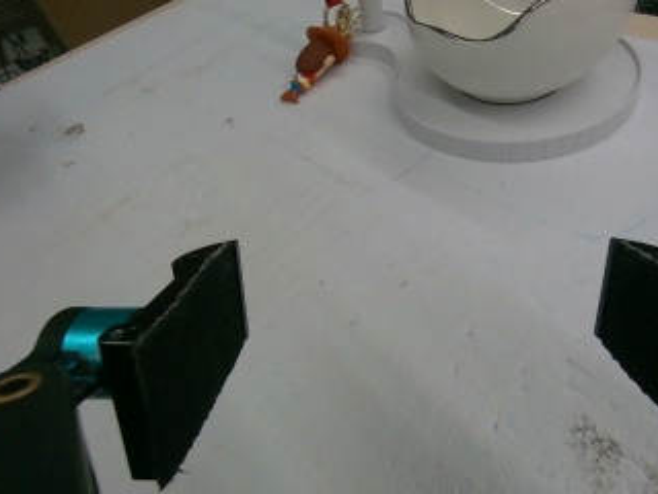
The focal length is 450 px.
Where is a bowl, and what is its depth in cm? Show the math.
Pixel: (513, 48)
Opposite edges: (418, 51), (607, 51)
Size in the image = 607 - 418 = 189 px
Real size: about 10.7 cm
Distance = focal length * real size / size in the image = 450 * 10.7 / 189 = 25.5 cm
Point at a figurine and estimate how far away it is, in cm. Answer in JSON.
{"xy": [313, 56], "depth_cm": 36.2}
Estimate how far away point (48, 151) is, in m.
0.383
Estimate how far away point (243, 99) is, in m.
0.377
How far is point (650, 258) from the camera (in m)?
0.084
